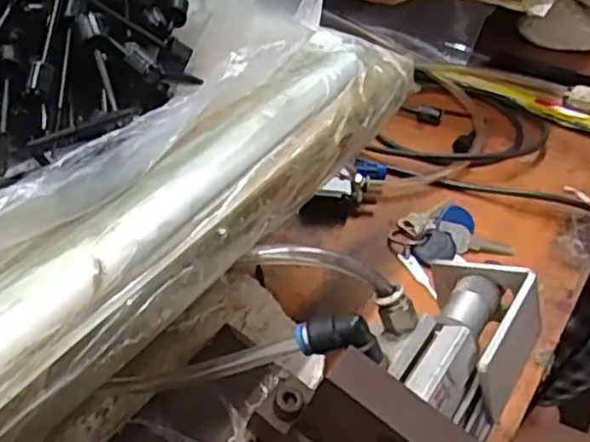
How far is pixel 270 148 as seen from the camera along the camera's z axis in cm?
30.8

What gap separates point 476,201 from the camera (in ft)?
1.76

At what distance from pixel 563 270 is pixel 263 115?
0.884 feet

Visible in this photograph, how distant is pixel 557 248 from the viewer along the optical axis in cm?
49.7

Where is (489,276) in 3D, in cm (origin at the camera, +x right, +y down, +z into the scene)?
(10.2, 2.9, 35.7)

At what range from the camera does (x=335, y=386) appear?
0.25m

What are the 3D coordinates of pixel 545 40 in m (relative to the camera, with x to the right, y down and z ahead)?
(0.289, -0.209, 0.788)

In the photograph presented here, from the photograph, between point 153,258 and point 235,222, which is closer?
point 153,258

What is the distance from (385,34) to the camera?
711 mm

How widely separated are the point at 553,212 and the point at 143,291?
390mm

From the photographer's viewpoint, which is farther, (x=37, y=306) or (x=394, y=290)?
(x=394, y=290)

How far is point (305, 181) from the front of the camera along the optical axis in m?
0.32

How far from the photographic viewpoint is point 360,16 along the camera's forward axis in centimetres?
72.1

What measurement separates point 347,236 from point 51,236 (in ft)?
0.89

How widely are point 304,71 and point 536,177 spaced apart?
0.969 ft

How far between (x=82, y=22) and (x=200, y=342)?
167mm

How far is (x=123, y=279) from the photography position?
0.23 m

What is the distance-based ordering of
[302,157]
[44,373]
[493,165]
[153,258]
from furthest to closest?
[493,165]
[302,157]
[153,258]
[44,373]

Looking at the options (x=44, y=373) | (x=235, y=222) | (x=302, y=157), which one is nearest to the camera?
(x=44, y=373)

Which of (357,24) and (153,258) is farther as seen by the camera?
(357,24)

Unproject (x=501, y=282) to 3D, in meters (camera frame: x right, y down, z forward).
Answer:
(0.108, 0.032, 0.355)

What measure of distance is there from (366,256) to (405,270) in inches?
1.22

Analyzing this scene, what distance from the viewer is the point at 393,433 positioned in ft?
0.81
